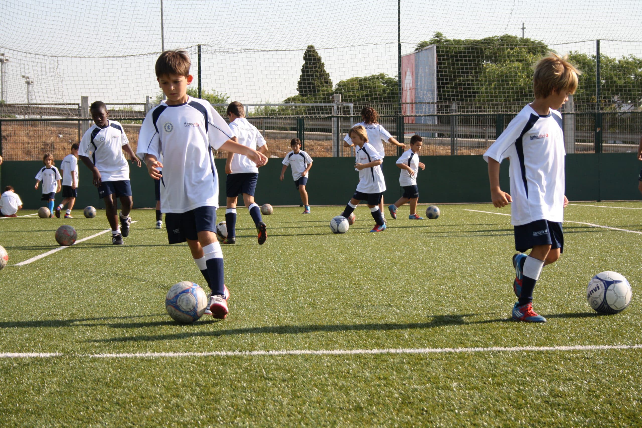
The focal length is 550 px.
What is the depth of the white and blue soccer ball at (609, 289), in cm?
377.0
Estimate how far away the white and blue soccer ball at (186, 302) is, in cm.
371.9
